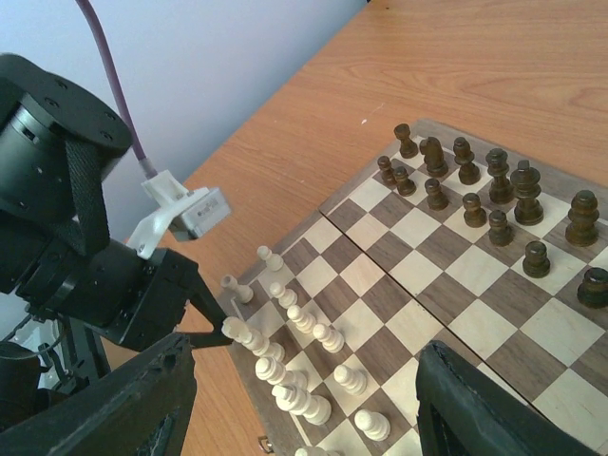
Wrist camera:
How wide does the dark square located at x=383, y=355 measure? 2.9 centimeters.
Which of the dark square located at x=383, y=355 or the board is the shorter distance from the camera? The dark square.
